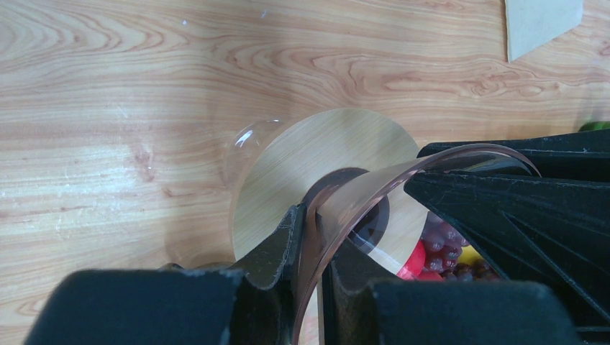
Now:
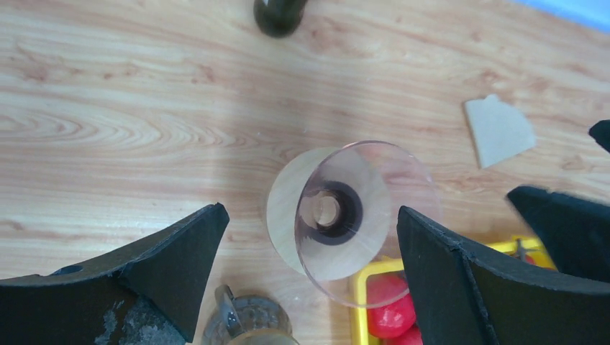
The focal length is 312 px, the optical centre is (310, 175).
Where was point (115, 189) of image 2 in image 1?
out of view
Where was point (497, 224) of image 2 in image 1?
[514, 133]
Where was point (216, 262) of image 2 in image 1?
[155, 226]
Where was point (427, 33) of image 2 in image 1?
out of view
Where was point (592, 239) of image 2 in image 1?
moved
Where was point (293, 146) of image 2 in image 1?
[247, 42]
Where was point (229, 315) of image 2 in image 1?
hidden
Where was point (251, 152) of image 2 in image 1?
[177, 56]
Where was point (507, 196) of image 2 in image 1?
moved
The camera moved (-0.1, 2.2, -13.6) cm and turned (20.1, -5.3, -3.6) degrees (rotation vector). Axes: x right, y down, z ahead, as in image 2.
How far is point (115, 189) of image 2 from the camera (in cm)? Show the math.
Same point in image 1: out of view, so can't triangulate
Depth by eye ~ 36.0 cm
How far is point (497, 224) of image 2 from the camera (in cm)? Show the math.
Same point in image 1: (514, 133)
Lens distortion: small
Corrected for the turn = (514, 133) rotated by (-20.1, 5.3, 3.6) degrees = (562, 260)
Disparity in x = 562 - 497 = 65 px
Pixels from centre = 562 - 310 = 252 px
Depth = (focal length * move right - pixels from centre * move ahead) / disparity = (312 * (-0.1) - 252 * (-13.6)) / 65 = (-31.2 - (-3427.2)) / 65 = 3396 / 65 = 52.2 cm
